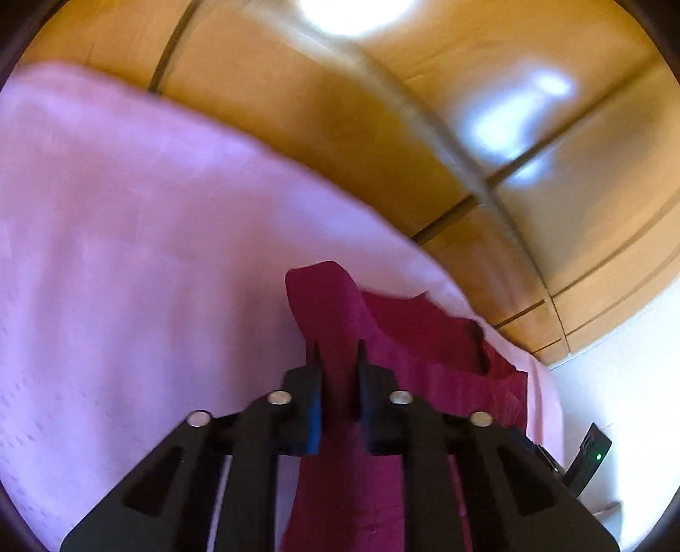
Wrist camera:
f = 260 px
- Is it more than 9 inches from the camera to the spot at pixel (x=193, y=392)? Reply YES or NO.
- NO.
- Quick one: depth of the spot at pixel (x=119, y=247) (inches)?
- Approximately 4.1 inches.
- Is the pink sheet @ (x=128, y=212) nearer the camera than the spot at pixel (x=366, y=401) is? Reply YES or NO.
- NO.
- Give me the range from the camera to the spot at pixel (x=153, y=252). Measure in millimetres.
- Approximately 119 millimetres.
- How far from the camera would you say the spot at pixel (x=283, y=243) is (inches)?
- Approximately 7.5 inches.
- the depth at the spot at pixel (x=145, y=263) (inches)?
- Approximately 4.5 inches.
